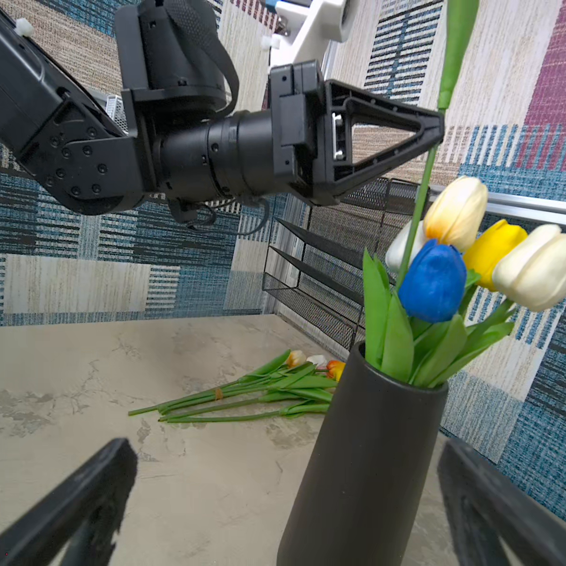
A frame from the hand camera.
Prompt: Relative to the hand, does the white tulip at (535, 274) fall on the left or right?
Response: right

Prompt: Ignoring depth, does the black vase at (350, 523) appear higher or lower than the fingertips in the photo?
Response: lower

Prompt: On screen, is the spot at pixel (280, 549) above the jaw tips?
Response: no

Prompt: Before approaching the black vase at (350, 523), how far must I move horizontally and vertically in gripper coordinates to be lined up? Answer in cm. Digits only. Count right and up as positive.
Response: [+4.6, -15.9]

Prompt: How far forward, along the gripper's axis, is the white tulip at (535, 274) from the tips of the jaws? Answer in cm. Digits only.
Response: 8.4

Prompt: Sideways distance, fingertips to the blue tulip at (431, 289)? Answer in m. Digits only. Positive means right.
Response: +0.083

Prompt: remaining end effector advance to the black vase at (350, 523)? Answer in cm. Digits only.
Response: 6.6

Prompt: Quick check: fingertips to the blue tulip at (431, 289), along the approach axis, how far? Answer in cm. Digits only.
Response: 9.4

